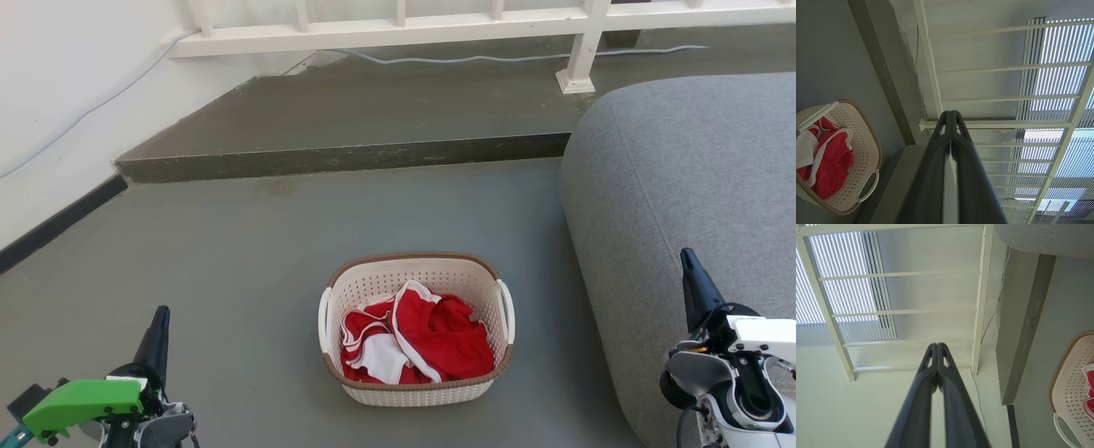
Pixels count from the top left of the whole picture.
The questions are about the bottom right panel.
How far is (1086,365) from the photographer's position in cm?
43.1

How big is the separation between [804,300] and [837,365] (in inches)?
20.95

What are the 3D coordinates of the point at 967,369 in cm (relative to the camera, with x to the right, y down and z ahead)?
(15.7, 22.8, 106.8)

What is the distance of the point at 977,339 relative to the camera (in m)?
0.933

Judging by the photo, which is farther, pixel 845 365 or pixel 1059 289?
pixel 845 365

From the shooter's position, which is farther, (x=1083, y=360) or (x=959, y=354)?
(x=959, y=354)

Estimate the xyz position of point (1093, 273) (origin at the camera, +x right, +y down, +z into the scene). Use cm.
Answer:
(45.0, -19.0, 47.3)

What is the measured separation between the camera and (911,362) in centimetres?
108.5

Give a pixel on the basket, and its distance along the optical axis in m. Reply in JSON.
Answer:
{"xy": [1069, 373], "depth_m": 0.448}

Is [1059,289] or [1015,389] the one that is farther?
[1015,389]

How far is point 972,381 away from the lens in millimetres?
1047

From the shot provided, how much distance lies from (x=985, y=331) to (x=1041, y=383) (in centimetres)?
47.6

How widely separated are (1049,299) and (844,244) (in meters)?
1.003

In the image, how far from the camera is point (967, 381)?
3.412 ft

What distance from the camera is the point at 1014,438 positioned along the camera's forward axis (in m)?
0.974

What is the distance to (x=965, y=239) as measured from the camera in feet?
2.914

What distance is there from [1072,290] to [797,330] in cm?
170.3

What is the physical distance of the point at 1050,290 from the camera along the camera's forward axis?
26.00 inches
